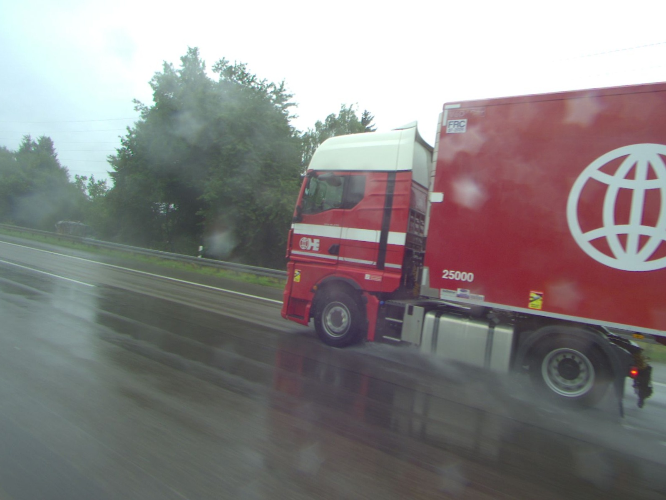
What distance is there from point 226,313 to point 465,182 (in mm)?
5720

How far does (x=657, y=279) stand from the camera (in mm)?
4629

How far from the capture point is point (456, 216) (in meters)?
6.76

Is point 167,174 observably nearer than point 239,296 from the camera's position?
No

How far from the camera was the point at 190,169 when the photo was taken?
1273 inches

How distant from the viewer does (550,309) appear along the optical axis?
524 centimetres

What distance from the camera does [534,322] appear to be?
7.05 metres

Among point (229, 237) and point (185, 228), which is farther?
point (185, 228)

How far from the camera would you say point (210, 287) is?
14.4 metres

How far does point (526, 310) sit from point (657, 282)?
1.47m

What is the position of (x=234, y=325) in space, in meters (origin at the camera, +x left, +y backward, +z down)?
(1.86, -7.90, 1.39)

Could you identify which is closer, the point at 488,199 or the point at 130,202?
the point at 488,199

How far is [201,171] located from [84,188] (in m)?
57.5

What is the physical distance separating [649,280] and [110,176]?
126 ft

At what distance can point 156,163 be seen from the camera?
106 ft

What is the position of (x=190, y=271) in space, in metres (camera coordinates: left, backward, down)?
(7.00, -20.63, 1.03)

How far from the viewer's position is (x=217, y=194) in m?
28.4

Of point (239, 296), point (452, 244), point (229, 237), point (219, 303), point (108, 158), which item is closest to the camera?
point (452, 244)

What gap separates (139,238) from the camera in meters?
40.8

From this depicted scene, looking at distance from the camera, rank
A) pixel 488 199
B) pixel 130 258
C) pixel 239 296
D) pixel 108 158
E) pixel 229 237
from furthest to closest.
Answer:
pixel 108 158
pixel 229 237
pixel 130 258
pixel 239 296
pixel 488 199

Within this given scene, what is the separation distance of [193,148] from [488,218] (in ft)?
95.8

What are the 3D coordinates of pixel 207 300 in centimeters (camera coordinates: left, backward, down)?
(329, -1093, 129)

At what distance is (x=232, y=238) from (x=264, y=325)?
2410cm
